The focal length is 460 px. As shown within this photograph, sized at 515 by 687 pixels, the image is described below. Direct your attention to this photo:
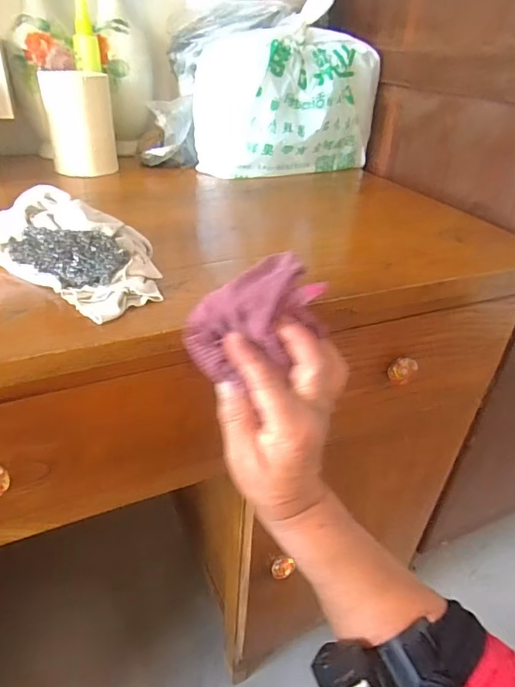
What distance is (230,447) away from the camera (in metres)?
0.33

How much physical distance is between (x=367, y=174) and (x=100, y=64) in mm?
450

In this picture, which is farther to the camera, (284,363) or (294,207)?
(294,207)

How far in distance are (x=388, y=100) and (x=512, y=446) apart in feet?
2.10

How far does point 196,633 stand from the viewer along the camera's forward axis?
938 mm

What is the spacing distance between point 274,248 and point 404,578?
522 mm

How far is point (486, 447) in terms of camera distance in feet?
2.78

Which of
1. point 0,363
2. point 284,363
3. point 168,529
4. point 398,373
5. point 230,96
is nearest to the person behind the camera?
point 0,363

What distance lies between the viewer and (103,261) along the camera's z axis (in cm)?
36.6

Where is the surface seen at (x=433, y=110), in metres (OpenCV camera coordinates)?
(0.249, -0.330, 0.669)

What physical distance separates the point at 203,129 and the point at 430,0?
0.34m

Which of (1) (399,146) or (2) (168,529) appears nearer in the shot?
(1) (399,146)

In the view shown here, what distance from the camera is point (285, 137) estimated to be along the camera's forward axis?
0.67 m

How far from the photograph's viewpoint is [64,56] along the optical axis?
0.66 metres

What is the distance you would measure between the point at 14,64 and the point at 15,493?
0.62 metres

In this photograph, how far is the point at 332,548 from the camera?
1.104 ft

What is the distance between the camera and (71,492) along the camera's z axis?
40.3 centimetres

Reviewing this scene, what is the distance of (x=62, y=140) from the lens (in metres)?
0.64

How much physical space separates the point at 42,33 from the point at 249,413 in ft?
2.13

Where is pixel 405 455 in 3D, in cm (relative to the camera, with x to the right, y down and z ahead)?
(20.0, 15.2, 62.9)

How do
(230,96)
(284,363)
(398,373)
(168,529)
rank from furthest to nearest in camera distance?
(168,529)
(230,96)
(398,373)
(284,363)

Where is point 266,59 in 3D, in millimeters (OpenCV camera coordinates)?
(11, -379, 625)

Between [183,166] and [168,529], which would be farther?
[168,529]
